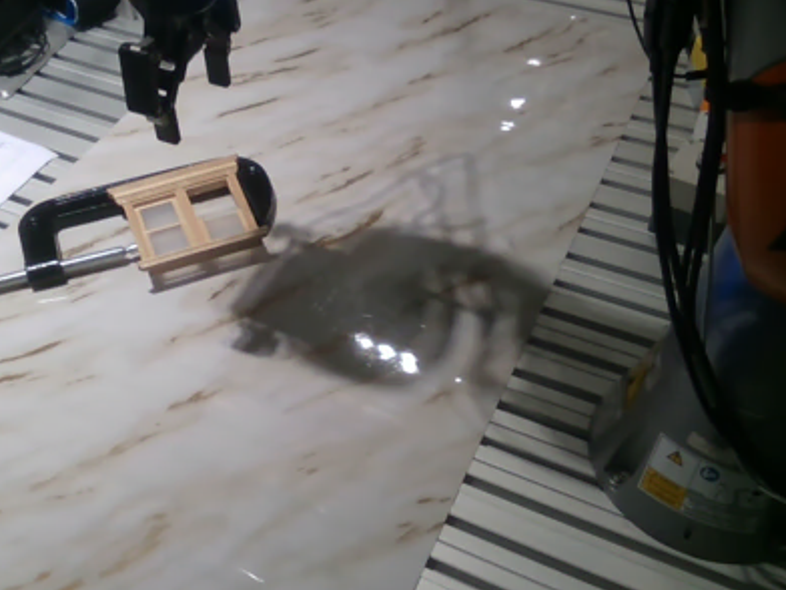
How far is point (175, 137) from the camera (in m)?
0.803
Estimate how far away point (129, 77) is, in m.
0.742
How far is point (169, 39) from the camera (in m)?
0.745
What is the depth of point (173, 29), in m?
0.746
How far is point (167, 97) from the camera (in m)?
0.769
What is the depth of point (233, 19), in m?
0.828
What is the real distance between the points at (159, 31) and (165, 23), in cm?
1.0
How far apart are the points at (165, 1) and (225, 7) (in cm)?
11.0
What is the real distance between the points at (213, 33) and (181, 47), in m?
0.047
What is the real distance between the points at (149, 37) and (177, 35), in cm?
2.3
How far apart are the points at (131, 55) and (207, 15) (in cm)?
9.3
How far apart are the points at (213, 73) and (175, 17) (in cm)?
13.2
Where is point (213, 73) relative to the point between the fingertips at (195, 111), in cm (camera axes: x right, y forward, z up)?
1.5, 1.7, 3.9
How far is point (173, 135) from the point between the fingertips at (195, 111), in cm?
5.0
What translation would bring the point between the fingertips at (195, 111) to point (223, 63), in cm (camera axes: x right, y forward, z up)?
2.5, 0.3, 4.5
